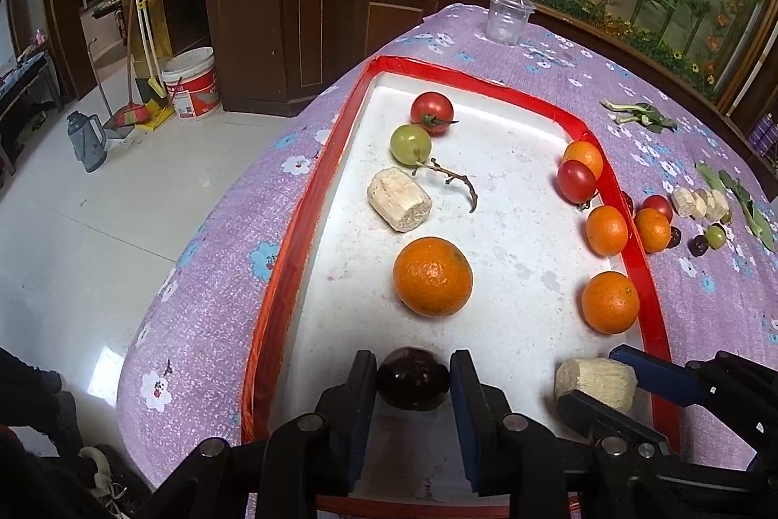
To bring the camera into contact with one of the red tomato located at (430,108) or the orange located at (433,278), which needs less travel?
the orange

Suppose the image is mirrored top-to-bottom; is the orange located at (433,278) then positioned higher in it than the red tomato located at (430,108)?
yes

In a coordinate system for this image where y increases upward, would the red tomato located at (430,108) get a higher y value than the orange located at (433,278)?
yes

